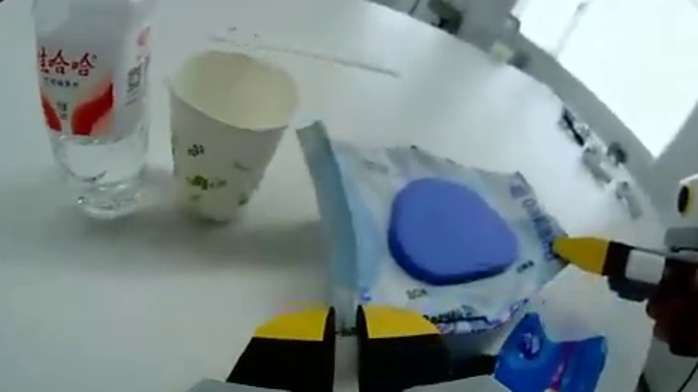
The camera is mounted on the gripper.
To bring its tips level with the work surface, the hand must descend 4.8 cm.
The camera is 16.1 cm above the work surface.
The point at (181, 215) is 0.0 cm above the work surface.
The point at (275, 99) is 7.3 cm above the work surface.
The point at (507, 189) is 5.5 cm above the work surface.
